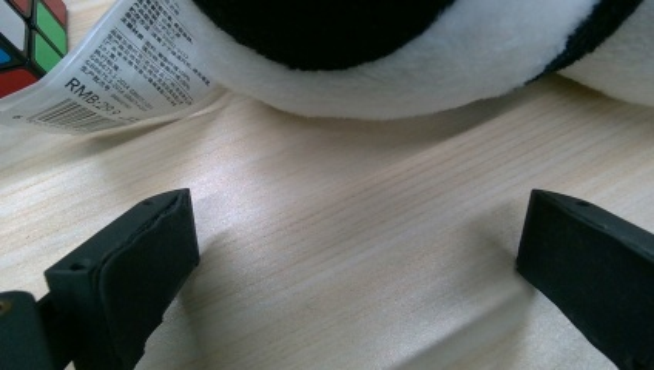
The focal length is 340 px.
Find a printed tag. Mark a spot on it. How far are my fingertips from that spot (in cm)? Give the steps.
Where the fingertips would meet: at (355, 207), depth ≈ 11.4 cm
Printed tag: at (116, 68), depth ≈ 8.9 cm
Forward = object depth − fingertip depth = 8.9 − 11.4 = -2.5 cm
Right of the fingertips ≈ -6.6 cm
Down from the fingertips ≈ -3.9 cm
Total distance = √(forward² + right² + down²) = √((-2.5)² + (-6.6)² + (-3.9)²) = 8.1 cm
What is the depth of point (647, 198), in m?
0.105
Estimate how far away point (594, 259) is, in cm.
6.4
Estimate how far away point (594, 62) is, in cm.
9.1
